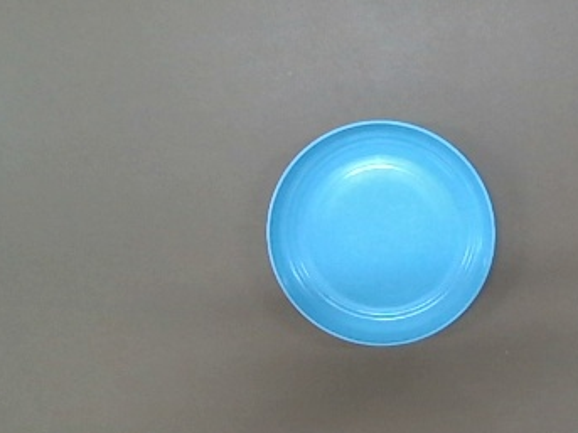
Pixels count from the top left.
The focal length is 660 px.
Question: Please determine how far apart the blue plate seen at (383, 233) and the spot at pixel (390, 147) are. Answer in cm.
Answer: It's about 7.7cm.

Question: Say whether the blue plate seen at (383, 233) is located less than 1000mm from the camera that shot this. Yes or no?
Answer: Yes

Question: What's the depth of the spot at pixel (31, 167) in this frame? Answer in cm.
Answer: Approximately 63.2cm.

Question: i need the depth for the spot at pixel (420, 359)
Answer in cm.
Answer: 59.1cm or so.

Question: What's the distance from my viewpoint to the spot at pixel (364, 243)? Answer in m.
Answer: It's about 0.582m away.

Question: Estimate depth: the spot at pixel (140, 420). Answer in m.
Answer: Close to 0.646m.

